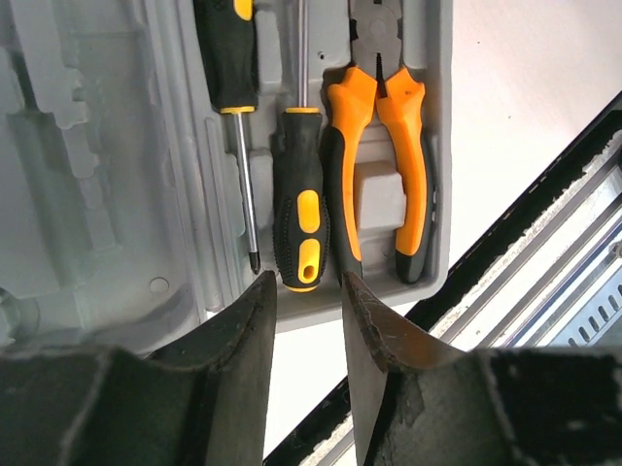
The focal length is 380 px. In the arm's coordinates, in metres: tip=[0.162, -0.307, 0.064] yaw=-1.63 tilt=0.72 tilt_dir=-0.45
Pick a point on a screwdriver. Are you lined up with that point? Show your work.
Screwdriver: pixel (301, 230)
Where the gripper would land, going straight down: (292, 264)
Gap right in the image: about 0.004 m
Gap up in the image: about 0.015 m
Image right, in the arm's axes = (cos(yaw), sin(yaw)) = (cos(-1.63), sin(-1.63)) = (-0.059, -0.998)
Image up, in the arm's axes = (-sin(yaw), cos(yaw)) = (0.998, -0.059)
Move = gap right * image right + gap up * image up = 0.004 * (-0.059, -0.998) + 0.015 * (0.998, -0.059) = (0.015, -0.005) m
Target = tip + move = (0.162, -0.307) + (0.015, -0.005) = (0.177, -0.312) m
Length of the move = sqrt(0.015^2 + (-0.005)^2) = 0.016 m
Lined up (within 0.02 m)? 0.016 < 0.02, so yes
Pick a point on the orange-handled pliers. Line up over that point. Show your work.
Orange-handled pliers: pixel (398, 94)
Where the gripper would land, going straight down: (292, 264)
Gap right in the image: about 0.053 m
Gap up in the image: about 0.074 m
Image right, in the arm's axes = (cos(yaw), sin(yaw)) = (cos(-1.63), sin(-1.63)) = (-0.059, -0.998)
Image up, in the arm's axes = (-sin(yaw), cos(yaw)) = (0.998, -0.059)
Move = gap right * image right + gap up * image up = 0.053 * (-0.059, -0.998) + 0.074 * (0.998, -0.059) = (0.071, -0.057) m
Target = tip + move = (0.162, -0.307) + (0.071, -0.057) = (0.233, -0.364) m
Length of the move = sqrt(0.071^2 + (-0.057)^2) = 0.091 m
Already lined up (within 0.02 m)? 0.091 >= 0.02, so no
